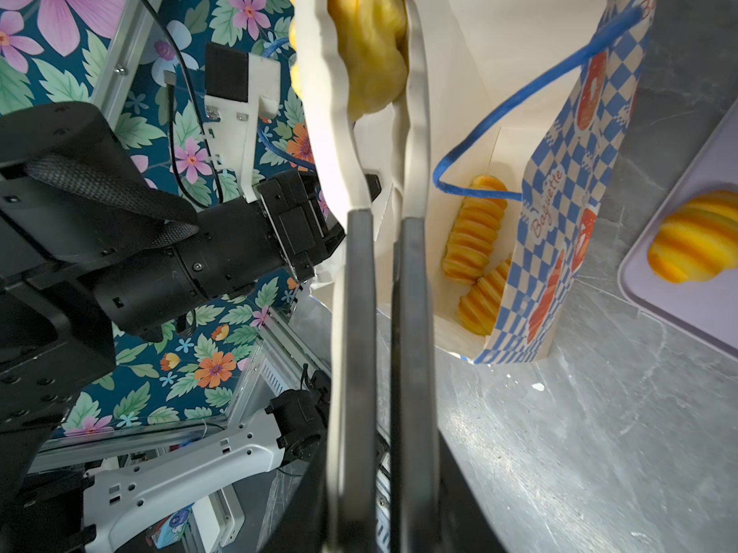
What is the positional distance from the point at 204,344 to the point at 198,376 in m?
0.074

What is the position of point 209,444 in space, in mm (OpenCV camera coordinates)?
(-195, 193, 395)

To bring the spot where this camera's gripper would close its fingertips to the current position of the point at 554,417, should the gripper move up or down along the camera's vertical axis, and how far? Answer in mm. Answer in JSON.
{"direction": "down", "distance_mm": 111}

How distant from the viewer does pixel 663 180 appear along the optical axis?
13.25 inches

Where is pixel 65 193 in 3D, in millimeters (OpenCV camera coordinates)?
(-132, -34, 139)

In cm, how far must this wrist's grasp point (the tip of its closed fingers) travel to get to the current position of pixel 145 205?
15.5

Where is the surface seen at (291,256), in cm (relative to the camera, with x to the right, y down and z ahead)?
(-5.1, -1.3, 21.0)

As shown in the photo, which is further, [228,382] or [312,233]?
[228,382]

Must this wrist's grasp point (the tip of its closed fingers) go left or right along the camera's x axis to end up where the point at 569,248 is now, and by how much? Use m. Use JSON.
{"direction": "right", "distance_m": 0.138}

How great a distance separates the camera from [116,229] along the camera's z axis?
0.514ft

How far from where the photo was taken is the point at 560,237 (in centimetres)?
19.8

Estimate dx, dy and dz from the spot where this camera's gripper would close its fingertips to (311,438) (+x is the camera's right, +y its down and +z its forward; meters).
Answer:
(-0.083, 0.169, 0.358)

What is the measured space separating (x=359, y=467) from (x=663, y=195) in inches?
17.65

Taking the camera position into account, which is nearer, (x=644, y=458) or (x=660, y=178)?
(x=644, y=458)

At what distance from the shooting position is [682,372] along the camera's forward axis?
0.305m

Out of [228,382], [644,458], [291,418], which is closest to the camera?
[644,458]

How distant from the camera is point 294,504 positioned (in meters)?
0.065

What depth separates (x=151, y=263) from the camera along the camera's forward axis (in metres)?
0.191

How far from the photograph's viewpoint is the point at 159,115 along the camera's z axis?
1.591ft

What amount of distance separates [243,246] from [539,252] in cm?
18.8

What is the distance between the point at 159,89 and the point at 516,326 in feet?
1.888

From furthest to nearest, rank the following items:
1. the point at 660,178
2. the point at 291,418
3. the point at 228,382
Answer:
the point at 228,382 → the point at 291,418 → the point at 660,178

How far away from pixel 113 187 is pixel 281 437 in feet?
1.212

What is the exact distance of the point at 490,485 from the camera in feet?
1.312

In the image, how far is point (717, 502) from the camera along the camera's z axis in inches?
10.93

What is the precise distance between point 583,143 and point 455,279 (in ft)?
0.733

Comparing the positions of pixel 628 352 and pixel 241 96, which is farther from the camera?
pixel 628 352
